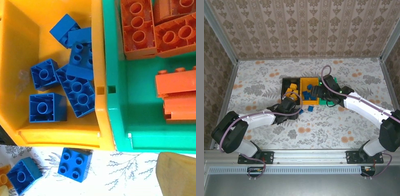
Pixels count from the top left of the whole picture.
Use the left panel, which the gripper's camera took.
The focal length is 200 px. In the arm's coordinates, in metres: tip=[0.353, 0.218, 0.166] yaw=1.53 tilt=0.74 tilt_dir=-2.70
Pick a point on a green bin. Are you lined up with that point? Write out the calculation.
Green bin: pixel (130, 118)
Spot straight below the gripper: (115, 144)
Error right in the image: about 0.011 m
Error up in the image: about 0.025 m
Image right, in the arm's axes = (cos(yaw), sin(yaw)) = (cos(1.53), sin(1.53)) = (0.041, 0.999)
Image up, in the arm's axes = (-sin(yaw), cos(yaw)) = (-0.999, 0.041)
Move = error right * image right + error up * image up = 0.011 * (0.041, 0.999) + 0.025 * (-0.999, 0.041) = (-0.025, 0.012) m
Target = tip + move = (0.353, 0.218) + (-0.025, 0.012) = (0.328, 0.230) m
Length of the move = sqrt((-0.025)^2 + 0.012^2) = 0.028 m
Lined up (within 0.02 m)? 0.028 >= 0.02, so no
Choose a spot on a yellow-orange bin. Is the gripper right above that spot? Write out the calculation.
Yellow-orange bin: pixel (16, 22)
Spot straight below the gripper: (115, 144)
Error right in the image: about -0.106 m
Error up in the image: about 0.141 m
Image right, in the arm's axes = (cos(yaw), sin(yaw)) = (cos(1.53), sin(1.53)) = (0.041, 0.999)
Image up, in the arm's axes = (-sin(yaw), cos(yaw)) = (-0.999, 0.041)
Move = error right * image right + error up * image up = -0.106 * (0.041, 0.999) + 0.141 * (-0.999, 0.041) = (-0.145, -0.100) m
Target = tip + move = (0.353, 0.218) + (-0.145, -0.100) = (0.208, 0.118) m
Length of the move = sqrt((-0.145)^2 + (-0.100)^2) = 0.176 m
Lined up (within 0.02 m)? 0.176 >= 0.02, so no
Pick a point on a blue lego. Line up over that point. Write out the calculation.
Blue lego: pixel (75, 164)
Spot straight below the gripper: (115, 144)
Error right in the image: about -0.053 m
Error up in the image: about -0.025 m
Image right, in the arm's axes = (cos(yaw), sin(yaw)) = (cos(1.53), sin(1.53)) = (0.041, 0.999)
Image up, in the arm's axes = (-sin(yaw), cos(yaw)) = (-0.999, 0.041)
Move = error right * image right + error up * image up = -0.053 * (0.041, 0.999) + (-0.025) * (-0.999, 0.041) = (0.023, -0.054) m
Target = tip + move = (0.353, 0.218) + (0.023, -0.054) = (0.376, 0.164) m
Length of the move = sqrt(0.023^2 + (-0.054)^2) = 0.059 m
Lined up already (within 0.02 m)? 0.059 >= 0.02, so no
